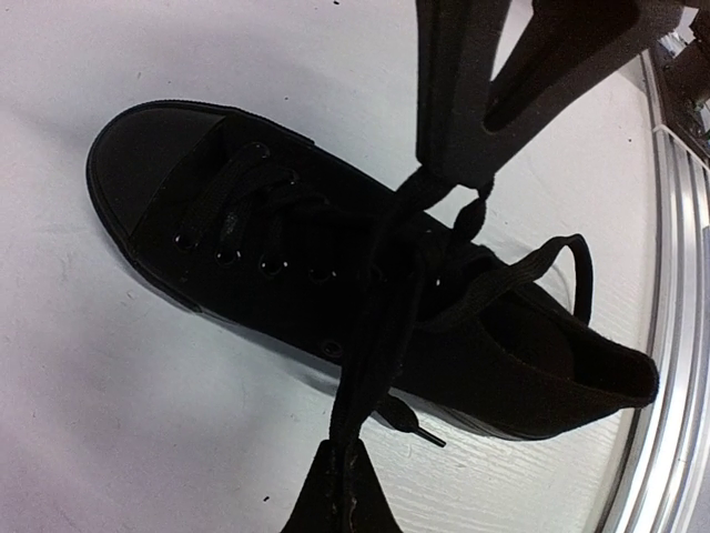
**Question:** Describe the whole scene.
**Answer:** A black lace-up sneaker lies on a white surface, seen from above. Dark gripper parts at the top and bottom of the view are holding its black laces. A silvery, ridged metallic edge curves along the right side.

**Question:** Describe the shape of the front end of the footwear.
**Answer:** Rounded

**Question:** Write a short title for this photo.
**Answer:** Gripper Handling Shoelaces

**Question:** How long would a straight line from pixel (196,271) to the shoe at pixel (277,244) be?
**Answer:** They're about 1.2 inches apart.

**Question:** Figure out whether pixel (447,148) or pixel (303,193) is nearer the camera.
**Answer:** Pretty sure it's pixel (447,148).

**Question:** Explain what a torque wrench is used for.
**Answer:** A torque wrench is used to tighten bolts or nuts to a specific torque.

